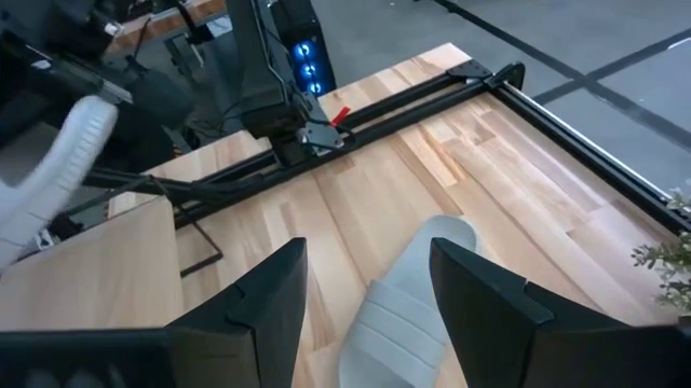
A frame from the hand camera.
If the grey slide located at <394, 344> tows the plant located at <665, 258> behind it, which way is the pair heading in the image, right or left? Answer: Left.
Which direction should the grey slide located at <394, 344> be nudged, left or right, to bring it sideways toward the plant located at <665, 258> in the picture? Answer: Right.
